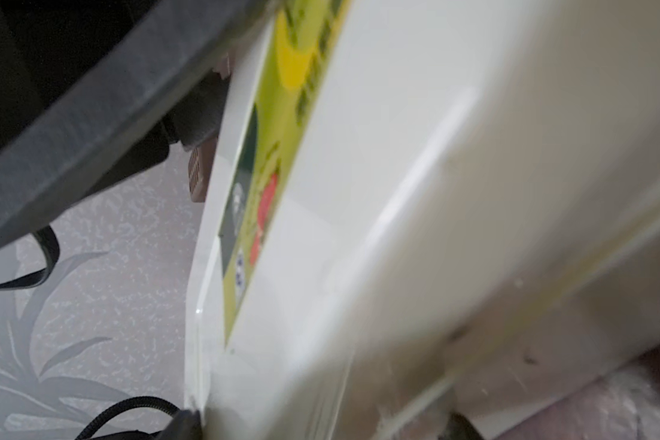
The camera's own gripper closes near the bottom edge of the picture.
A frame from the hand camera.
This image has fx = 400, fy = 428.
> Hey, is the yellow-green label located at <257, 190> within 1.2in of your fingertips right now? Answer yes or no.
No.
